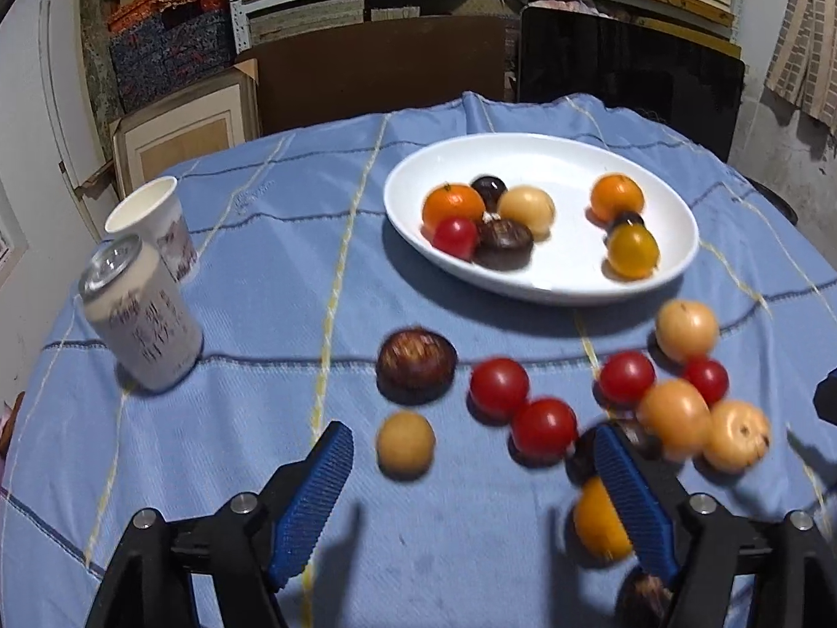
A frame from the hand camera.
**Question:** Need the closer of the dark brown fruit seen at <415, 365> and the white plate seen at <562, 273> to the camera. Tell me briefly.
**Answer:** The dark brown fruit is nearer.

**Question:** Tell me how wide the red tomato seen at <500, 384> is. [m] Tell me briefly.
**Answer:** About 0.028 meters.

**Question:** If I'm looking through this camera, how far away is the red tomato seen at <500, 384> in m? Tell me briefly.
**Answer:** Roughly 0.177 meters.

